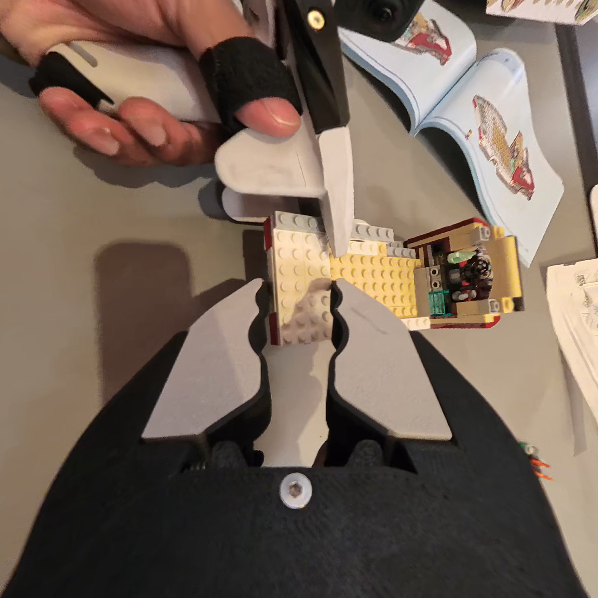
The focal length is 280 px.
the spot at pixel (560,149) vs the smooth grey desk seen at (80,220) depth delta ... 16.9 centimeters
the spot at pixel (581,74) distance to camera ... 36.5 centimeters
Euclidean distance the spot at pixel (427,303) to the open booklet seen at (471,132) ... 16.4 centimeters
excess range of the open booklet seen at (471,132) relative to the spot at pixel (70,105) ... 11.7 centimeters
